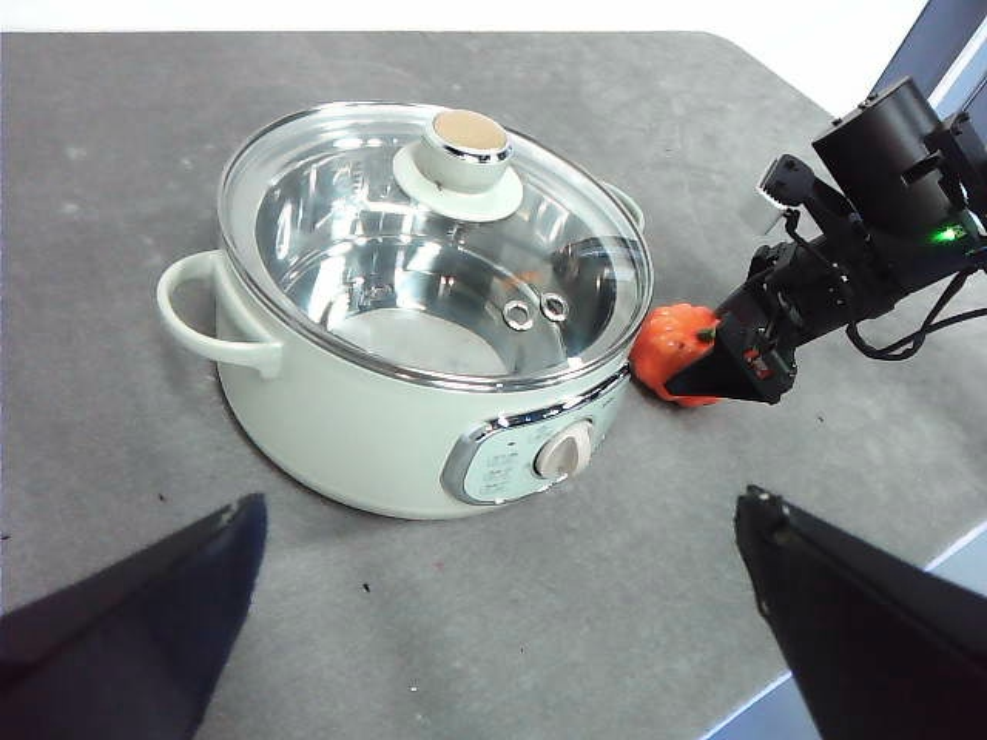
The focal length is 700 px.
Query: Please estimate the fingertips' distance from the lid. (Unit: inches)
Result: 15.4 inches.
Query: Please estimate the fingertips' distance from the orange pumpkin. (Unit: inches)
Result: 15.6 inches.
